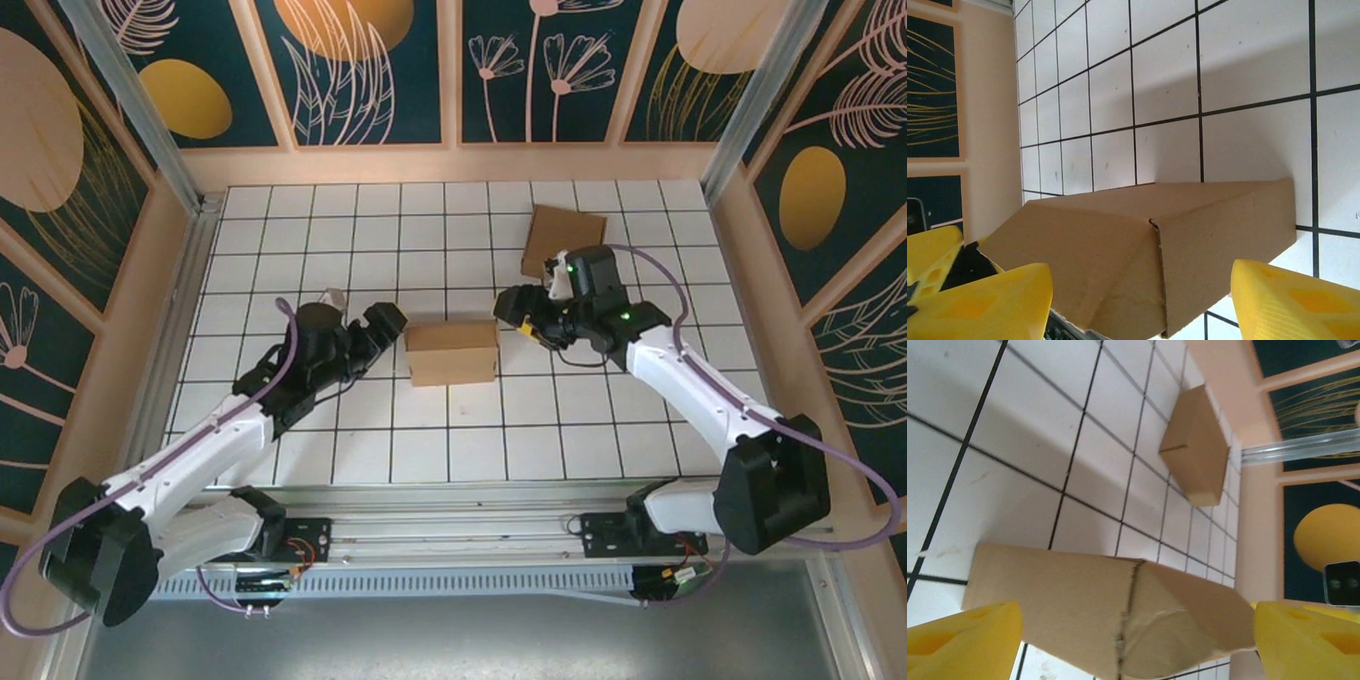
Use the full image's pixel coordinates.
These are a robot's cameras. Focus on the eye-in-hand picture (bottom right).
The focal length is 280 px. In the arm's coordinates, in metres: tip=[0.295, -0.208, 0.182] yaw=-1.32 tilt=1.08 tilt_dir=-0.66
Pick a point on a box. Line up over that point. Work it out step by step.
Box: pixel (1098, 613)
Going straight down, the gripper lands at: (927, 577)
Error right in the image ≈ 0.023 m
Error up in the image ≈ -0.009 m
Image right, in the arm's axes = (cos(yaw), sin(yaw)) = (cos(-1.32), sin(-1.32)) = (0.248, -0.969)
Image up, in the arm's axes = (-sin(yaw), cos(yaw)) = (0.969, 0.248)
Move = error right × image right + error up × image up = 0.023 × (0.248, -0.969) + (-0.009) × (0.969, 0.248) = (-0.003, -0.025) m
Target = tip + move = (0.295, -0.208) + (-0.003, -0.025) = (0.292, -0.233) m
Distance to move = √((-0.003)² + (-0.025)²) = 0.025 m
Lined up to begin with (within 0.02 m)? 0.025 ≥ 0.02, so no
